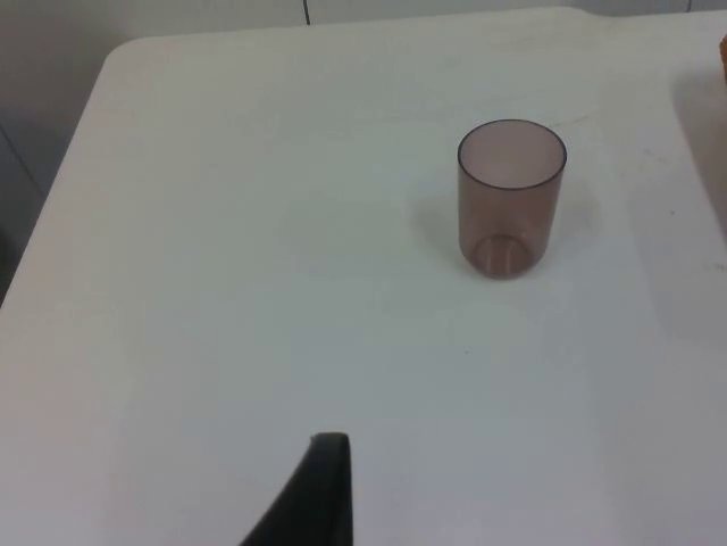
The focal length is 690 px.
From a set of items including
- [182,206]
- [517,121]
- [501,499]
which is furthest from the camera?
[182,206]

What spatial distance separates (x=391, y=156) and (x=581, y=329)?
0.227 meters

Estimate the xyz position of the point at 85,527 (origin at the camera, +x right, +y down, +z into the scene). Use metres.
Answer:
(-0.162, 0.138, 0.403)

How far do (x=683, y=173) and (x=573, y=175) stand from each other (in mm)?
84

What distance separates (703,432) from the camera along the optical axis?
0.413 meters

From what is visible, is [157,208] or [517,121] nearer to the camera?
[517,121]

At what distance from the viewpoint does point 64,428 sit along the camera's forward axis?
0.447 metres

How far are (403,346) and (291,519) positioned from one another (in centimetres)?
35.7

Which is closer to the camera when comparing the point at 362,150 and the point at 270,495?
the point at 270,495

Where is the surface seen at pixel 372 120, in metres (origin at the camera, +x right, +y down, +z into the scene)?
(0.004, -0.150, 0.632)

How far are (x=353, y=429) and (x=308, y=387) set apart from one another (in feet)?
0.143

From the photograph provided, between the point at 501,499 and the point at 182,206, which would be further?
the point at 182,206

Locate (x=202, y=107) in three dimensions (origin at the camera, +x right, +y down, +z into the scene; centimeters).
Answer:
(-15.6, -16.9, 66.3)

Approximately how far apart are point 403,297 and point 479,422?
110 mm

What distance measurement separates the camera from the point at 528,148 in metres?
0.476

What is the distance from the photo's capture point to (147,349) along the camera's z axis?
482 mm

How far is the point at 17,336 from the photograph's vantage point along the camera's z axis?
49.9 centimetres

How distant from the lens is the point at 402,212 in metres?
0.552

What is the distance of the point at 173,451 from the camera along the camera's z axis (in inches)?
16.94

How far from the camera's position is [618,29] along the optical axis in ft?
2.284

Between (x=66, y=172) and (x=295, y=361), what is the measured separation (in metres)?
0.302

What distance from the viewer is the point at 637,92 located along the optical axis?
62.9 cm

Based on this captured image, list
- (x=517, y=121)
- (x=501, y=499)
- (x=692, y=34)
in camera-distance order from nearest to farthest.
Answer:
(x=501, y=499) < (x=517, y=121) < (x=692, y=34)
